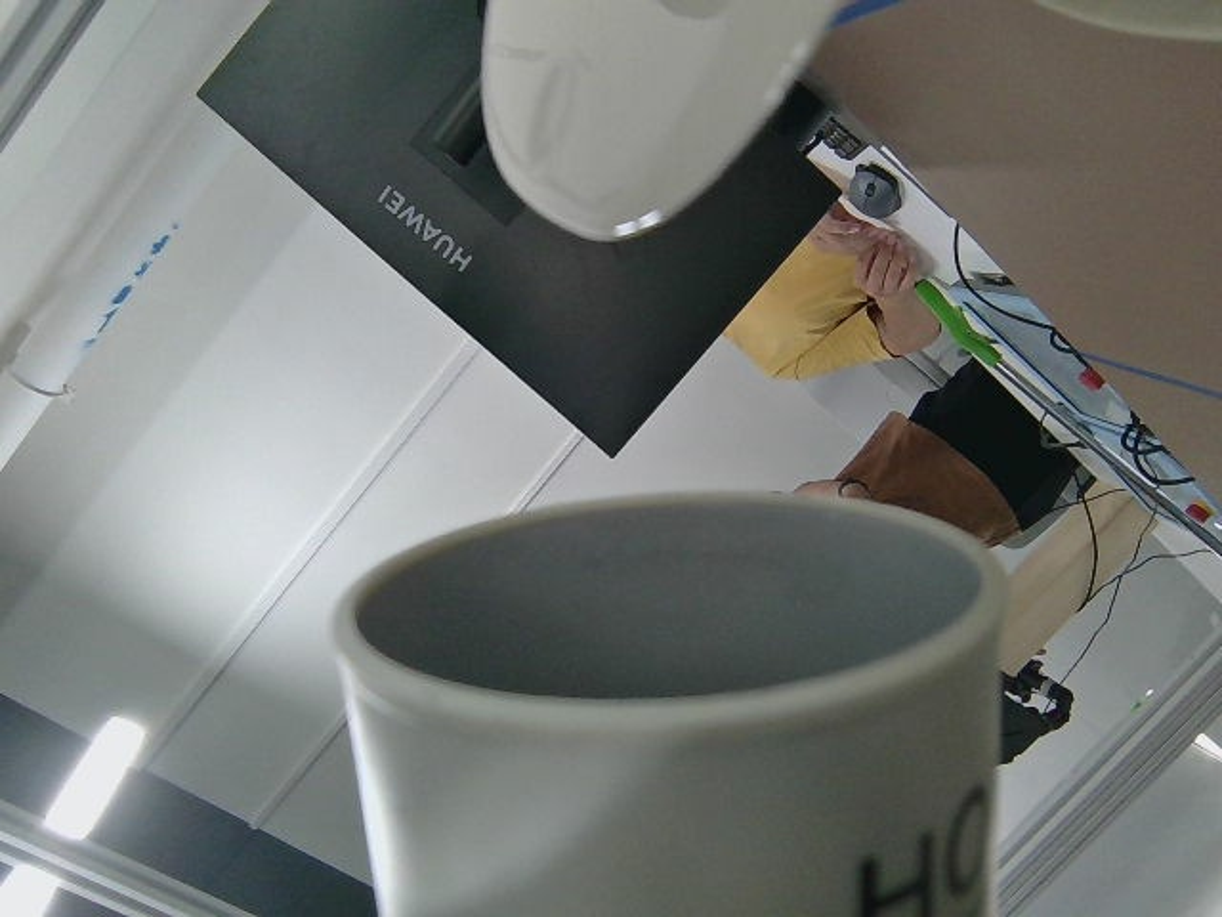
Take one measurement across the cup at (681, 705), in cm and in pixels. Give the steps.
True size ≈ 7.4 cm
Endpoints: (348, 705), (997, 705)
Apparent size = 997 - 348 = 649 px
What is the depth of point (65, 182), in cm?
187.5
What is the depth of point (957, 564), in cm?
13.3
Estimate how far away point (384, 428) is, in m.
2.659
